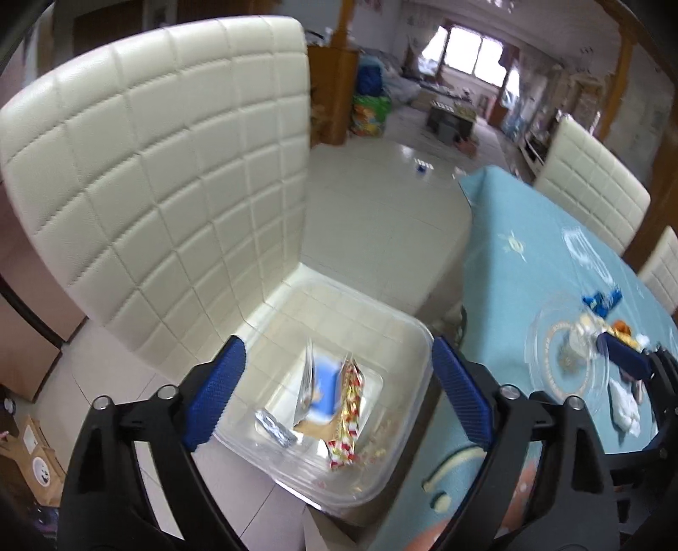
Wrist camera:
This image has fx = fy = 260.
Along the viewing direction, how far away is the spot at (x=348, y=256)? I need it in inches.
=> about 50.4 in
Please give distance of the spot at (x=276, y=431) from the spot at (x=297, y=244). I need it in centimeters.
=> about 35.2 cm
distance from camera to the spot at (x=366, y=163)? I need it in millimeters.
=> about 1928 mm
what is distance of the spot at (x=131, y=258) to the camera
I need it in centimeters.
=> about 20.0 cm
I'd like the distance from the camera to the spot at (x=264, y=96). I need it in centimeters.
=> about 25.9 cm
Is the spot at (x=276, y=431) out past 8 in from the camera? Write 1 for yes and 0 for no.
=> 1
